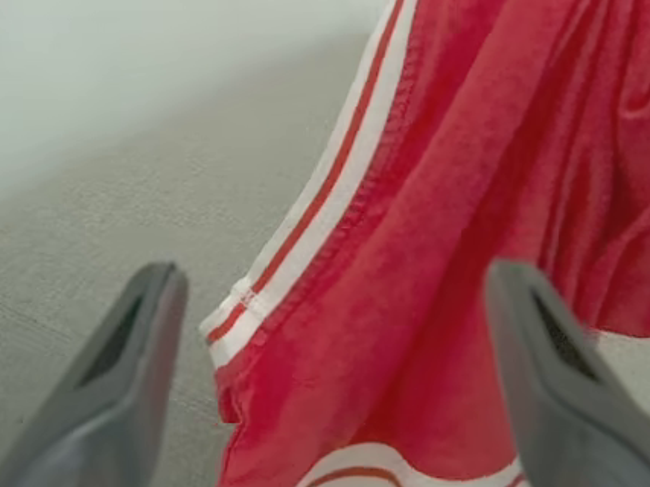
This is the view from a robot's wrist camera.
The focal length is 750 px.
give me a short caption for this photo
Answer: red cloth with striped trim between gripper fingers
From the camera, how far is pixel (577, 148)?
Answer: 0.223 meters.
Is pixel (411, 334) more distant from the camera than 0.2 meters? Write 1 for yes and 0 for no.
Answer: 1
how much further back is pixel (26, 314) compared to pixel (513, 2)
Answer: 0.240 meters.
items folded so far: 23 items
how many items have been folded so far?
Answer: 23 items
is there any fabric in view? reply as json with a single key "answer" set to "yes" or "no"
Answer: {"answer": "yes"}
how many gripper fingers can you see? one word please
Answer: two
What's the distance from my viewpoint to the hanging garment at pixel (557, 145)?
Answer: 0.224 meters.
